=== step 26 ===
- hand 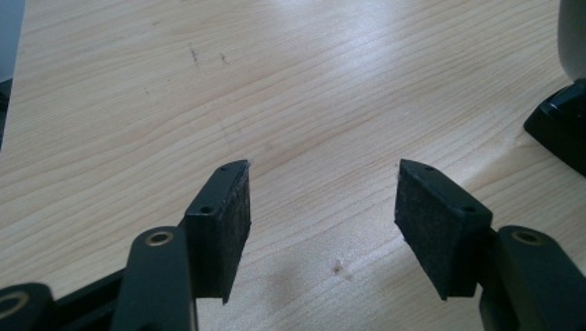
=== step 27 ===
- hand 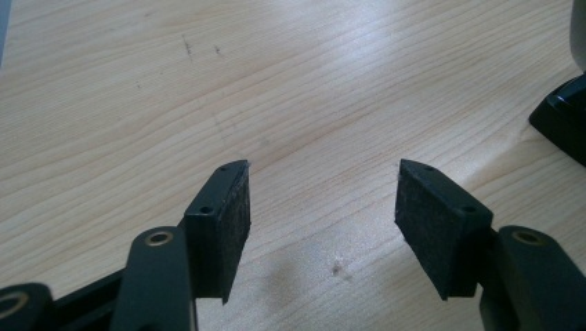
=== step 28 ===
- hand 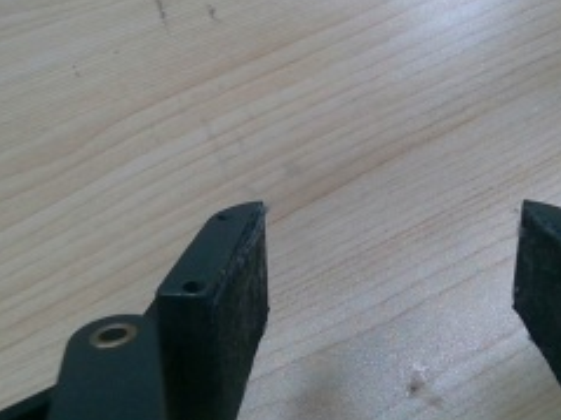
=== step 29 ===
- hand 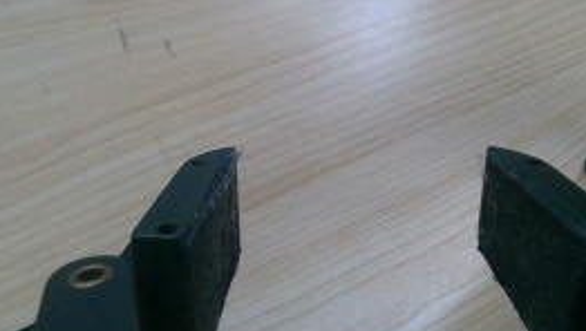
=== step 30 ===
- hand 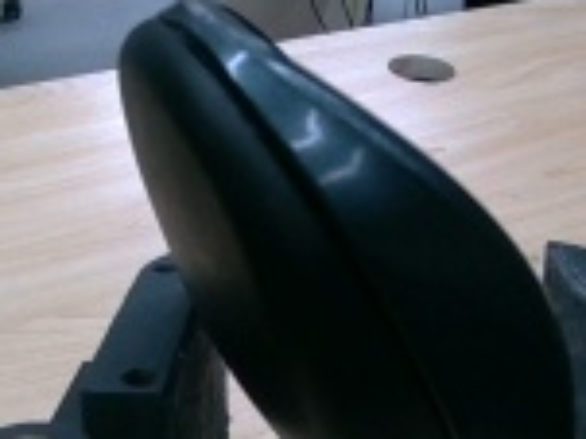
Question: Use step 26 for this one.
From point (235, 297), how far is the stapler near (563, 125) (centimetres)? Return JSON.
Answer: {"value_cm": 17.8}

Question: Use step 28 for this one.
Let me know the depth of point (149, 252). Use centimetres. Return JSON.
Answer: {"value_cm": 16.9}

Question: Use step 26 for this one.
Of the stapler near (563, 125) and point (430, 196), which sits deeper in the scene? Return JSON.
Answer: {"value": "stapler near (563, 125)"}

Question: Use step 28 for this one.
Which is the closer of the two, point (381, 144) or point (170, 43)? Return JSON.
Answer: {"value": "point (381, 144)"}

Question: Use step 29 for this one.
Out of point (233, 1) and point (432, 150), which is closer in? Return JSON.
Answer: {"value": "point (432, 150)"}

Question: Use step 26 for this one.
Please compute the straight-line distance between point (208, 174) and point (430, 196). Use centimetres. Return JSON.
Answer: {"value_cm": 12.8}

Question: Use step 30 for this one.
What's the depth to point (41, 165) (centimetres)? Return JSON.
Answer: {"value_cm": 47.4}

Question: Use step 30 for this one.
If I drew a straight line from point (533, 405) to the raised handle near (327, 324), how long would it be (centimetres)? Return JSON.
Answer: {"value_cm": 2.0}

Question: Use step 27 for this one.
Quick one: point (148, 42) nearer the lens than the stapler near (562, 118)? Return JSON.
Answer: {"value": false}

